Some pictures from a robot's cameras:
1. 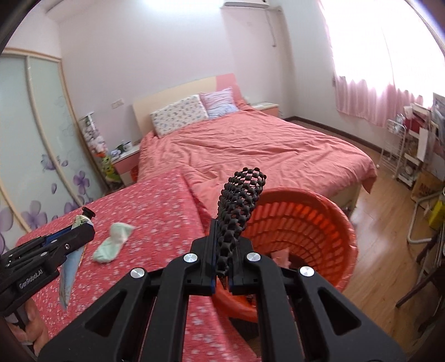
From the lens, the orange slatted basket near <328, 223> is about 29 cm away.
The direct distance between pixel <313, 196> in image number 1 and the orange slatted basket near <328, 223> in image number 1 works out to 6 cm.
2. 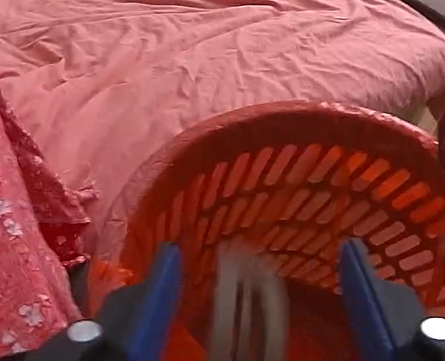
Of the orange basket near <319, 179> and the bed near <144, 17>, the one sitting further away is the bed.
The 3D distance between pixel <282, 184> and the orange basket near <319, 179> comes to 3 cm.
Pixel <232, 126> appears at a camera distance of 27 cm.
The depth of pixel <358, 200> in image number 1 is 106 cm.
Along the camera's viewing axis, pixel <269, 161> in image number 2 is 31 cm out.
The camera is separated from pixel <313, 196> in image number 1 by 31 cm.
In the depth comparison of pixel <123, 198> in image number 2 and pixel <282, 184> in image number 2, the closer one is pixel <123, 198> in image number 2.
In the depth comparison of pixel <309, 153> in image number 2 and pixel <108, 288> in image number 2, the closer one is pixel <108, 288> in image number 2.
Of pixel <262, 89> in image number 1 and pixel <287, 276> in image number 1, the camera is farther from pixel <262, 89> in image number 1.
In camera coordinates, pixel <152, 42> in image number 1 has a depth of 153 cm.
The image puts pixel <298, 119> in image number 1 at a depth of 270 cm.
